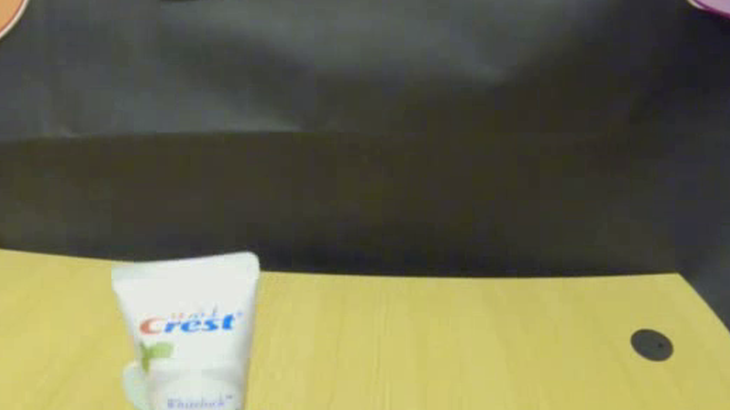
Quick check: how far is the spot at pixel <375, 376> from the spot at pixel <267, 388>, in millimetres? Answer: 97 millimetres.
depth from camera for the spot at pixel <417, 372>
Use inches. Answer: 15.2 inches.
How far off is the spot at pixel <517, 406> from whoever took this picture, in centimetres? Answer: 34.6 centimetres.
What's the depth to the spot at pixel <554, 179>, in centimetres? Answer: 48.4 centimetres.
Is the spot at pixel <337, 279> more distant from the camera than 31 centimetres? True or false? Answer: True.
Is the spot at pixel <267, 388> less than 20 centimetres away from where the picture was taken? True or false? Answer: False.
